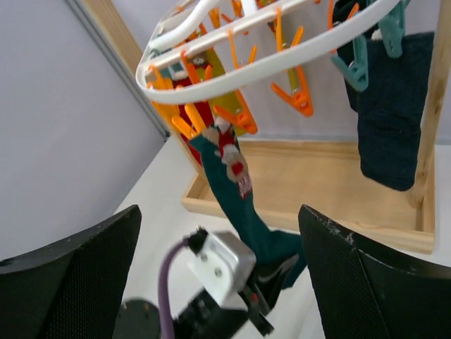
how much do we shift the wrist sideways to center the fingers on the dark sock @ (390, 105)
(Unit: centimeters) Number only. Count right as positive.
24
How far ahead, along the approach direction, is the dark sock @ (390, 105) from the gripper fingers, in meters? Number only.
0.24
